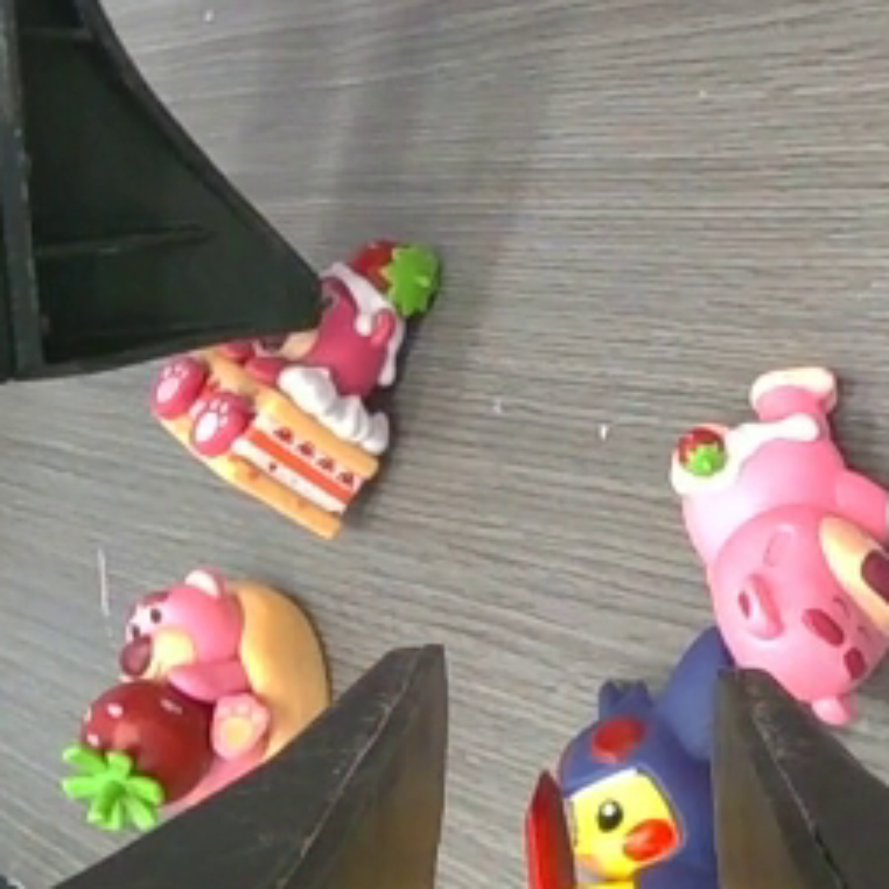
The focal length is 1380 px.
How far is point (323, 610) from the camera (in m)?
0.356
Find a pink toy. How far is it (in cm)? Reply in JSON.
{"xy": [820, 554], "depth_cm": 23.0}
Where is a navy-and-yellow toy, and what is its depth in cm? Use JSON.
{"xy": [628, 810], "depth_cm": 24.1}
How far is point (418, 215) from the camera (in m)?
0.360
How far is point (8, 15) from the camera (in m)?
0.234
